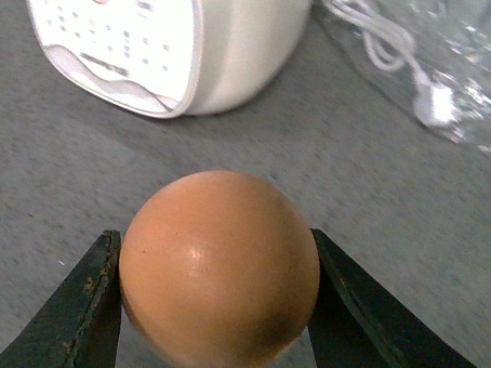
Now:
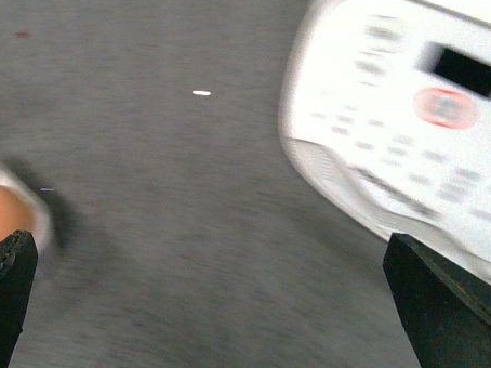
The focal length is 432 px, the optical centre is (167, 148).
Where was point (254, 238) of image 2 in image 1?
[30, 126]
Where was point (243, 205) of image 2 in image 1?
[24, 107]
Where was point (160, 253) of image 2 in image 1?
out of view
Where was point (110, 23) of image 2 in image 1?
out of view
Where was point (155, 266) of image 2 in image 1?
out of view
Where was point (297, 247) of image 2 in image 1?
[62, 126]
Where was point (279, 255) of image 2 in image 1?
[47, 133]
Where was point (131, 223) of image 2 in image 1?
out of view
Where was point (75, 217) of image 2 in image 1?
out of view
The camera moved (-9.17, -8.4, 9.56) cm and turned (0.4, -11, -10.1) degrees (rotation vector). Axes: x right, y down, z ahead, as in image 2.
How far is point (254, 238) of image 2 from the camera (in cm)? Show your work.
In image 1: (30, 126)
Lens distortion: small
With the camera's turn undone = (30, 126) rotated by (-0.4, 11, 10.1) degrees = (122, 114)
Parallax in x = 122 - 254 = -132 px
Pixels from centre = 122 - 167 = -45 px
Depth = (focal length · move right - pixels from centre · move ahead) / parallax = (432 · (-9.17) - (-45) · 9.56) / (-132) = (-3961.44 - (-430.2)) / (-132) = -3531.24 / (-132) = 26.8 cm
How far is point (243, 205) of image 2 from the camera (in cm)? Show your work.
In image 1: (24, 107)
Lens distortion: small
With the camera's turn undone = (24, 107) rotated by (-0.4, 11, 10.1) degrees = (120, 95)
Parallax in x = 120 - 243 = -123 px
Pixels from centre = 120 - 167 = -47 px
Depth = (focal length · move right - pixels from centre · move ahead) / parallax = (432 · (-9.17) - (-47) · 9.56) / (-123) = (-3961.44 - (-449.32)) / (-123) = -3512.12 / (-123) = 28.6 cm
